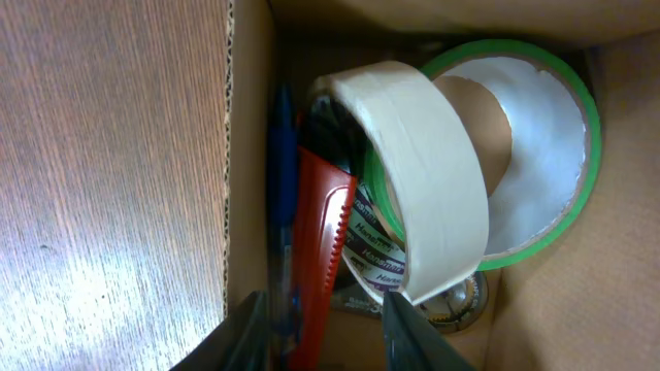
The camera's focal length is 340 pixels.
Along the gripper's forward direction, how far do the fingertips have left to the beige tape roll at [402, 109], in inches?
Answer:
Approximately 1.3 in.
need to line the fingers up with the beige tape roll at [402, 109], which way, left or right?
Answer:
Right for the beige tape roll at [402, 109].
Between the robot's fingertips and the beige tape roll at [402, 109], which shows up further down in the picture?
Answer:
The robot's fingertips are further down in the picture.
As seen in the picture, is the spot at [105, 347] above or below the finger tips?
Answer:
In the picture, the spot at [105, 347] is below the finger tips.
